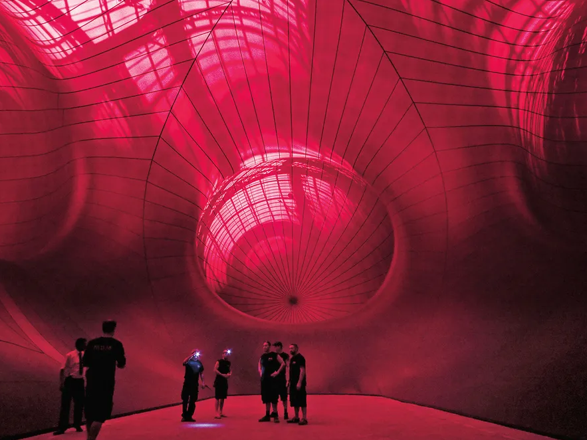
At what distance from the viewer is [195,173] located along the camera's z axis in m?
17.6

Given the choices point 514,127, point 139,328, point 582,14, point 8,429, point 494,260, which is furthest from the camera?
point 139,328

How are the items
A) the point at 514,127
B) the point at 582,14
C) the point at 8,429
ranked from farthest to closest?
1. the point at 514,127
2. the point at 582,14
3. the point at 8,429

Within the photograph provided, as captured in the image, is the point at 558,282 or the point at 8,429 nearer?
the point at 8,429

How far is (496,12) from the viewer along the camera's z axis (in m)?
11.5

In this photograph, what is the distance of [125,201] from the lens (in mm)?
16513

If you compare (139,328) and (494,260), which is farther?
(139,328)

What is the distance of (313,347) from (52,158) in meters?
14.3

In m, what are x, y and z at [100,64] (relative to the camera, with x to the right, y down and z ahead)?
(-5.20, -4.17, 13.32)

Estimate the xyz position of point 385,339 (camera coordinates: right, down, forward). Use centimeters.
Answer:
(387, 501, 2109)

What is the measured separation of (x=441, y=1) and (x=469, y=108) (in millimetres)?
3206

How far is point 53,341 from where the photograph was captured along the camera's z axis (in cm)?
1439

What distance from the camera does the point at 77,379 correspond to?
8767 mm

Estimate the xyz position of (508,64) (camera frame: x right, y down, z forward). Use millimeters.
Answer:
(5325, -3841, 12587)

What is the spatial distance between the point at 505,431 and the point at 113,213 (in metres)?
13.0

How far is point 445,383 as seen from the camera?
50.1ft

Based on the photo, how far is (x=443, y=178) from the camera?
15.8 m

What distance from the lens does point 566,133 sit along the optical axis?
13.0 meters

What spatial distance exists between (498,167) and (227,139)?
880cm

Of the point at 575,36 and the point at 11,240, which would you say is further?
the point at 11,240

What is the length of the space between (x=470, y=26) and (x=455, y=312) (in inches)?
372

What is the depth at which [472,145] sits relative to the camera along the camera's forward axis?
568 inches

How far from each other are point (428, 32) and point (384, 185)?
6.85 meters
